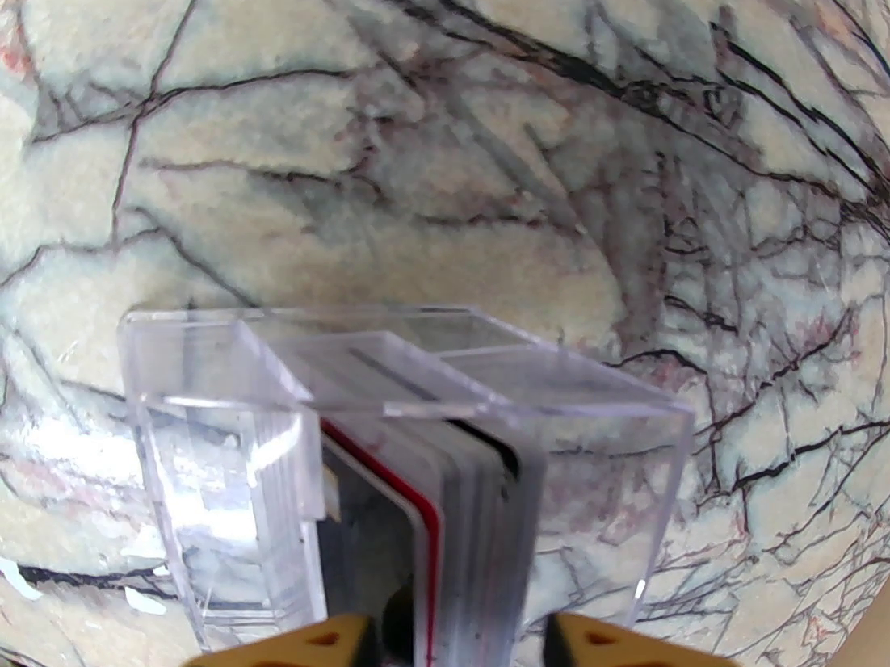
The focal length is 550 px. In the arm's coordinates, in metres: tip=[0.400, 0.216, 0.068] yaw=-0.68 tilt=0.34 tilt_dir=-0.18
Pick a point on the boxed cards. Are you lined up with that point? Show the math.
Boxed cards: pixel (478, 490)
Spot straight below the gripper: (479, 595)
Offset right in the image ≈ -0.001 m
Offset up in the image ≈ 0.027 m
Image right, in the arm's axes = (cos(yaw), sin(yaw)) = (cos(-0.68), sin(-0.68)) = (0.778, -0.629)
Image up, in the arm's axes = (-sin(yaw), cos(yaw)) = (0.629, 0.778)
Move = offset right × image right + offset up × image up = -0.001 × (0.778, -0.629) + 0.027 × (0.629, 0.778) = (0.016, 0.022) m
New position = tip + move = (0.400, 0.216) + (0.016, 0.022) = (0.416, 0.238) m
Length of the move = √(0.016² + 0.022²) = 0.027 m
Lined up (within 0.02 m)? 0.027 ≥ 0.02, so no
